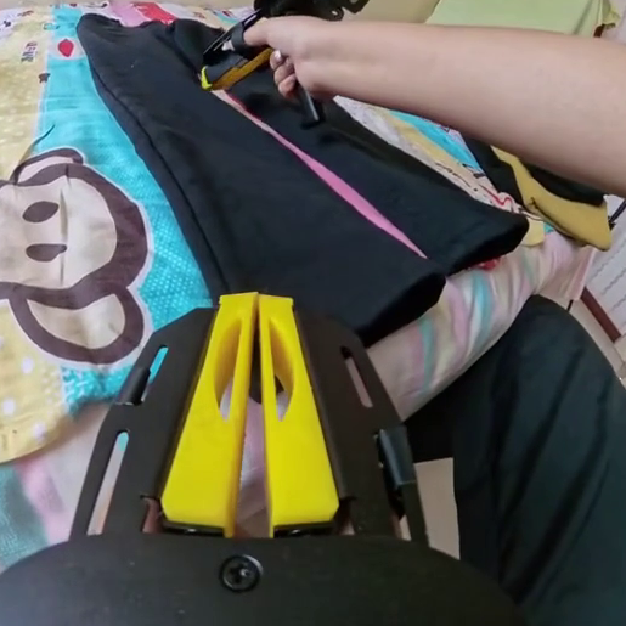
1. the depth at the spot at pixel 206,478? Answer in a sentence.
From the viewpoint of this photo, the spot at pixel 206,478 is 6.5 cm away.
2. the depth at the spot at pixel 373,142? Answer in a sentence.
From the viewpoint of this photo, the spot at pixel 373,142 is 49.0 cm away.
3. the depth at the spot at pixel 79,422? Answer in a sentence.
From the viewpoint of this photo, the spot at pixel 79,422 is 15.2 cm away.
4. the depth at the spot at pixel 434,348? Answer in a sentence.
From the viewpoint of this photo, the spot at pixel 434,348 is 32.4 cm away.
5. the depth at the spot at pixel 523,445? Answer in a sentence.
From the viewpoint of this photo, the spot at pixel 523,445 is 39.1 cm away.
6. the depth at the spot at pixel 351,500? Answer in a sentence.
From the viewpoint of this photo, the spot at pixel 351,500 is 6.6 cm away.
